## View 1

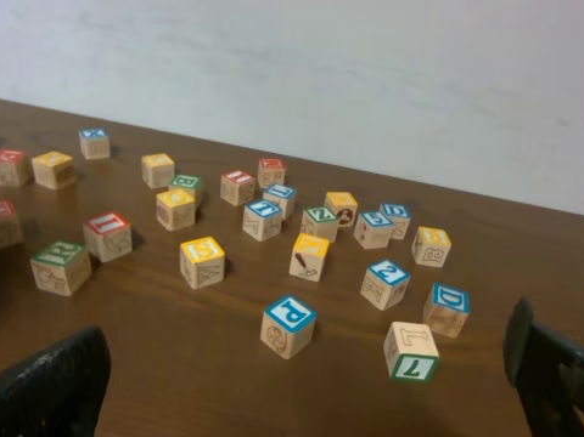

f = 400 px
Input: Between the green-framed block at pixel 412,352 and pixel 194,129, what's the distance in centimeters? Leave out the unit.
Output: 49.0
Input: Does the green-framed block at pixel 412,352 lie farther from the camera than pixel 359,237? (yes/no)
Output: no
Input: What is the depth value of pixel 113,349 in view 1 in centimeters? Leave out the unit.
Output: 28.6
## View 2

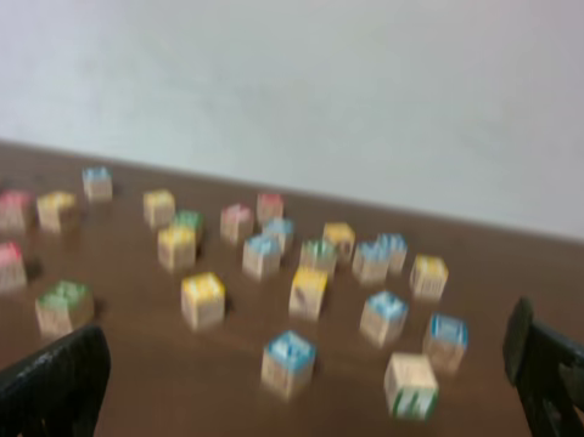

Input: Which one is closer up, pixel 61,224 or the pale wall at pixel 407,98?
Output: pixel 61,224
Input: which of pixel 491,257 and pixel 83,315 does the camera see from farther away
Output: pixel 491,257
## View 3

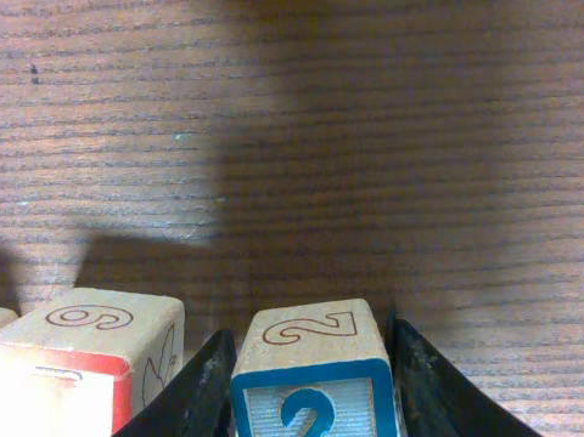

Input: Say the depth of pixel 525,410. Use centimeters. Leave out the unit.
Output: 10.2
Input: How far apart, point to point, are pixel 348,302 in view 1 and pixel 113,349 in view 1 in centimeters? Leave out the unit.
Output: 19.6
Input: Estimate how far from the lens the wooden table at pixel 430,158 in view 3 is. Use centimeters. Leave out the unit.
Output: 9.3
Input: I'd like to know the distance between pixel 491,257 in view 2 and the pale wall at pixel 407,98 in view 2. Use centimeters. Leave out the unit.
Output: 25.1
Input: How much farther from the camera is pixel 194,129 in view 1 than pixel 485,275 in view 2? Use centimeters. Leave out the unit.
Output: 14.7
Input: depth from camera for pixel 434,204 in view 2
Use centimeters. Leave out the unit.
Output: 62.0
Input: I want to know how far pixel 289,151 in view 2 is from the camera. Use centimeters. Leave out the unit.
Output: 61.8
